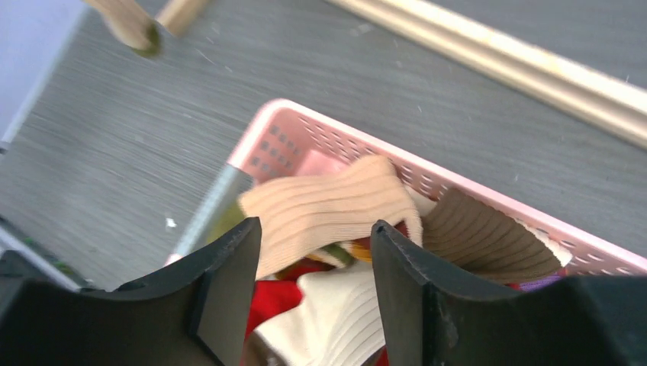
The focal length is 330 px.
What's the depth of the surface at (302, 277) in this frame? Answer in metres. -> 0.225 metres
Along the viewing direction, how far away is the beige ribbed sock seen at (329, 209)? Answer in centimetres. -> 22.0 centimetres
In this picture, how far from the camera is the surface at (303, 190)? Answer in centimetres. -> 23.8 centimetres
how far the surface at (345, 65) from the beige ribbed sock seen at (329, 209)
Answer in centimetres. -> 18.9 centimetres
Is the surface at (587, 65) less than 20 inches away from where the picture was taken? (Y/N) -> Y
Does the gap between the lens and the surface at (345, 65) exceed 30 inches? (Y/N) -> N
